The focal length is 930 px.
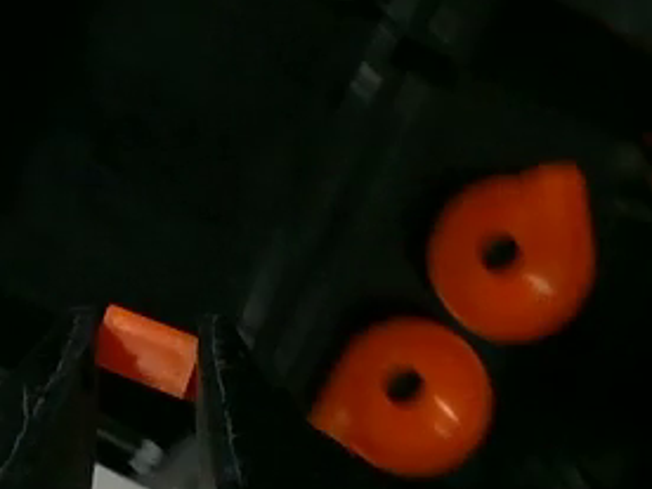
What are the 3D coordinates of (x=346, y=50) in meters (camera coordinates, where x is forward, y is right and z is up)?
(0.302, 0.006, 0.062)

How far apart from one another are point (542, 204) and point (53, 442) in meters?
0.211

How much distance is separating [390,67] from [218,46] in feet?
0.293

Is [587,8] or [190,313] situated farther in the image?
[190,313]

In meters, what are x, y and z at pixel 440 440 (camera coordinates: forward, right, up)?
(0.284, 0.033, -0.058)

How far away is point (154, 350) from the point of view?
127mm

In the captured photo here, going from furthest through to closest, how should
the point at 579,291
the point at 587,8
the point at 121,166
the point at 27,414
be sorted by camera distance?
1. the point at 121,166
2. the point at 579,291
3. the point at 587,8
4. the point at 27,414

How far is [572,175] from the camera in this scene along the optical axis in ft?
0.918

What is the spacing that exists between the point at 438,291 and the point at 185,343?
179 millimetres

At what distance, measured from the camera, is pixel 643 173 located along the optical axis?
30.8 cm

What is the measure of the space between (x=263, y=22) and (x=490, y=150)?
83 millimetres

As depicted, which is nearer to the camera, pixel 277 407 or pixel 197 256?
pixel 277 407

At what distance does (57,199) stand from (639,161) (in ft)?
0.610

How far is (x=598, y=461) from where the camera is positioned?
316 millimetres

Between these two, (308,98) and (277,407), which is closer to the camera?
(277,407)

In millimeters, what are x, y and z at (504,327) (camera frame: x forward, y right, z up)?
(285, 51, -24)

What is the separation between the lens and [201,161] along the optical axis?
0.993ft

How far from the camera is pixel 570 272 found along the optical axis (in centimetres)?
27.7

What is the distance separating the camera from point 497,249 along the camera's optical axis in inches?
11.21

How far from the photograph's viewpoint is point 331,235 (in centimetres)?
23.2

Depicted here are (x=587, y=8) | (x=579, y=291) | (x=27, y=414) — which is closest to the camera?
(x=27, y=414)

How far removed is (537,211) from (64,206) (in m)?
0.148

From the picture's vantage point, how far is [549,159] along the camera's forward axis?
1.009ft
